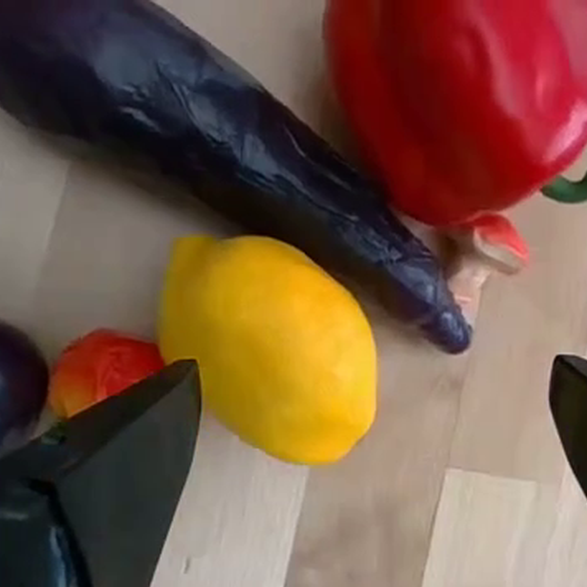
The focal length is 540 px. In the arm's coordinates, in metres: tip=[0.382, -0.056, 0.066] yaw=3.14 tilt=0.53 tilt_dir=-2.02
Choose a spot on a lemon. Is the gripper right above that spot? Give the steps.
Lemon: at (269, 345)
Going straight down, the gripper lands at: (334, 382)
Offset right in the picture ≈ -0.017 m
Offset up in the picture ≈ 0.009 m
Picture right, in the arm's axes = (cos(yaw), sin(yaw)) = (cos(3.14), sin(3.14)) = (-1.000, 0.002)
Picture up, in the arm's axes = (-sin(yaw), cos(yaw)) = (-0.002, -1.000)
Move = offset right × picture right + offset up × picture up = -0.017 × (-1.000, 0.002) + 0.009 × (-0.002, -1.000) = (0.017, -0.009) m
New position = tip + move = (0.382, -0.056) + (0.017, -0.009) = (0.399, -0.065) m
Distance to move = √(0.017² + (-0.009)²) = 0.019 m
Lined up (within 0.02 m)? 0.019 < 0.02, so yes
